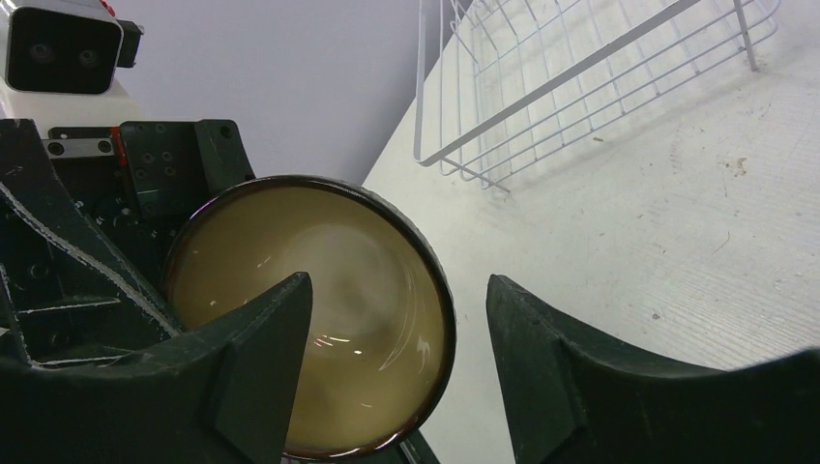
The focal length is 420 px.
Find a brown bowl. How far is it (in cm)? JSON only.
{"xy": [285, 224], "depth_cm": 16.0}
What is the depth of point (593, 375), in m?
0.068
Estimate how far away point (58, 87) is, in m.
0.199
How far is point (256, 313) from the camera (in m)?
0.103
